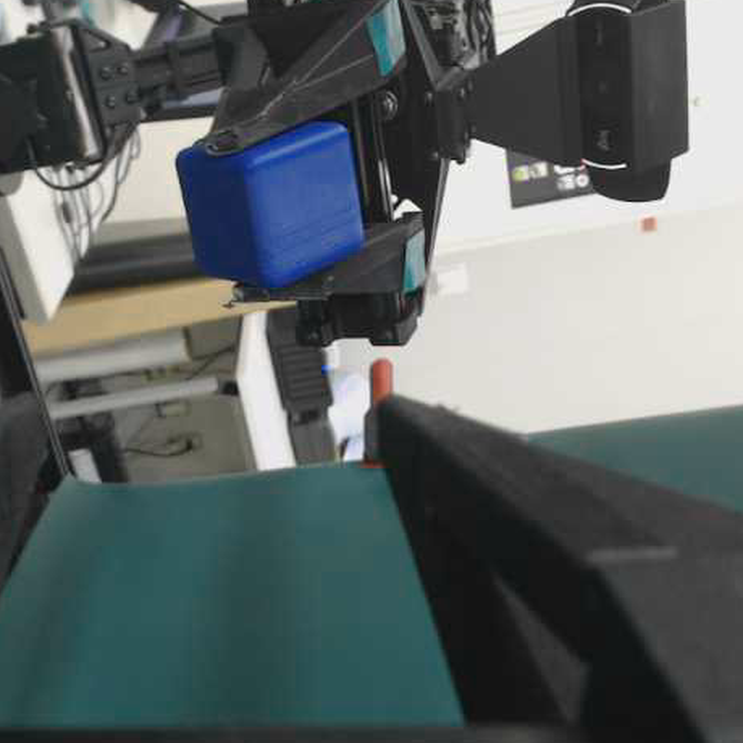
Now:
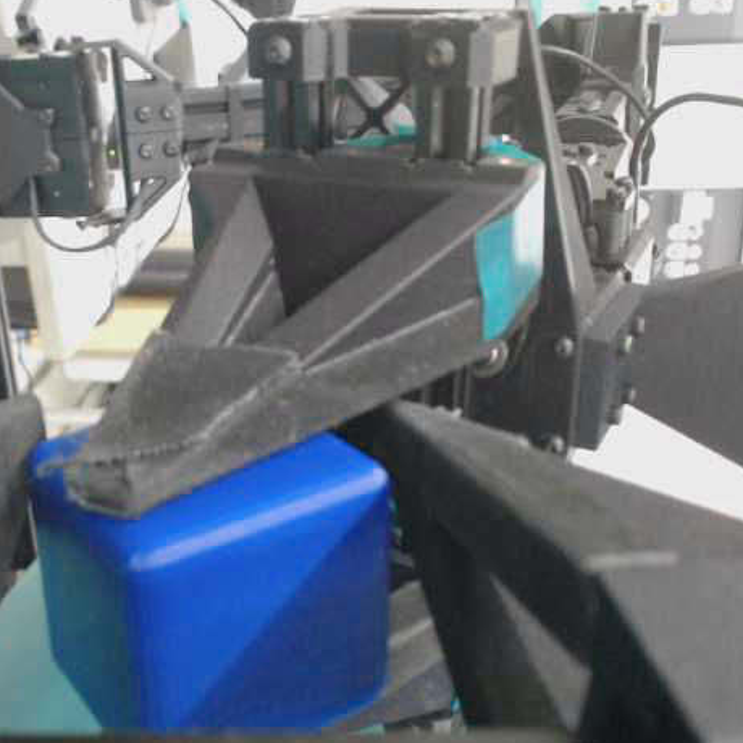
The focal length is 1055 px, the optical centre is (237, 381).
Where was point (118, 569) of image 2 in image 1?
[238, 169]
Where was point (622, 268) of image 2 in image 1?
[458, 65]
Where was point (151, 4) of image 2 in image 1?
[60, 6]
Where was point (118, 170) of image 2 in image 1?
[92, 121]
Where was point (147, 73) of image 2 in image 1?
[102, 41]
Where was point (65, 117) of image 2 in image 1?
[45, 84]
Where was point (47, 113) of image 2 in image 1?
[31, 84]
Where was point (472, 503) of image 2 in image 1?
on the gripper
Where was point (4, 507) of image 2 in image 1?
on the gripper
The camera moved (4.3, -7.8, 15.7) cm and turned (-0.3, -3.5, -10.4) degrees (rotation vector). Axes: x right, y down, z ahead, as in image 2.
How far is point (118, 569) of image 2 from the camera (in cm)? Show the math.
In image 1: (238, 169)
Lens distortion: small
With the camera's turn undone = (238, 169) rotated by (0.3, 3.5, 10.4) degrees = (341, 172)
Disparity in y = 172 - 569 = -397 px
Pixels from centre = 172 - 381 = -209 px
Depth = (focal length · move down - pixels from centre · move ahead) / disparity = (1055 · (-7.8) - (-209) · 15.7) / (-397) = (-8229 - (-3281.3)) / (-397) = -4947.7 / (-397) = 12.5 cm
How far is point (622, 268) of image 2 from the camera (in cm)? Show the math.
In image 1: (458, 65)
Lens distortion: small
With the camera's turn undone = (458, 65) rotated by (0.3, 3.5, 10.4) degrees = (582, 106)
Disparity in y = 106 - 268 = -162 px
Pixels from centre = 106 - 381 = -275 px
Depth = (focal length · move down - pixels from centre · move ahead) / disparity = (1055 · (-7.8) - (-275) · 15.7) / (-162) = (-8229 - (-4317.5)) / (-162) = -3911.5 / (-162) = 24.1 cm
